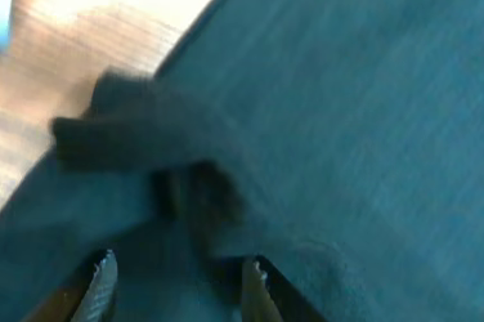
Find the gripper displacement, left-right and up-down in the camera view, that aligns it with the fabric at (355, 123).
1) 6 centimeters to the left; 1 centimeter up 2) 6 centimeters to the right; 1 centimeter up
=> 2)
